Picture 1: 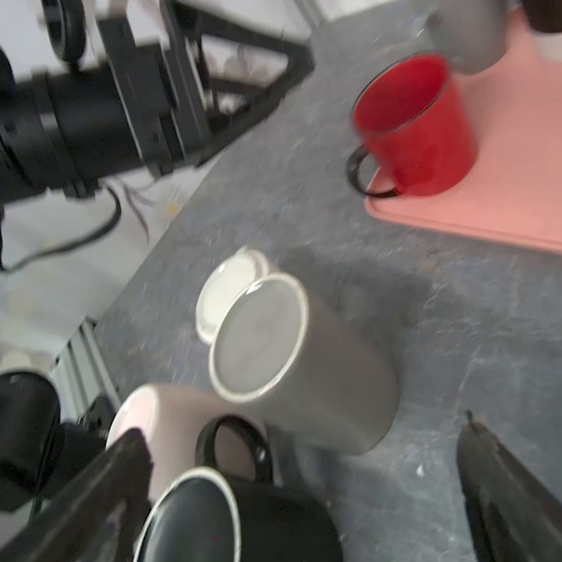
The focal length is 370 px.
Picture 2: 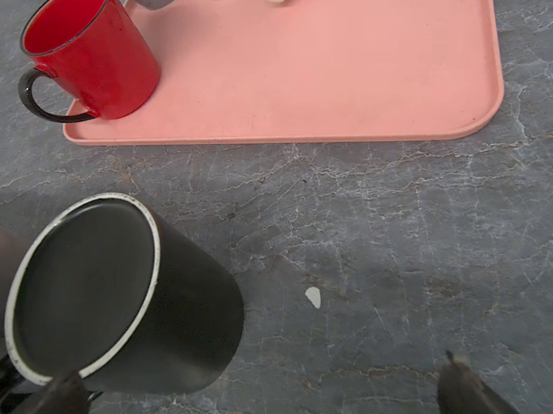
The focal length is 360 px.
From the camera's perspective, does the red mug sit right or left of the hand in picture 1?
right
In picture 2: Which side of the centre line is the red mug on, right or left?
left
